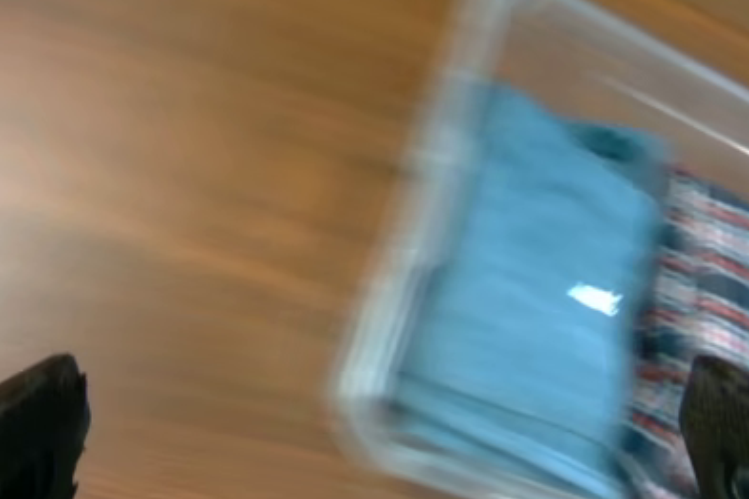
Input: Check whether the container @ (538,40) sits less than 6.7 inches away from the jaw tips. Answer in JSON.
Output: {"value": false}
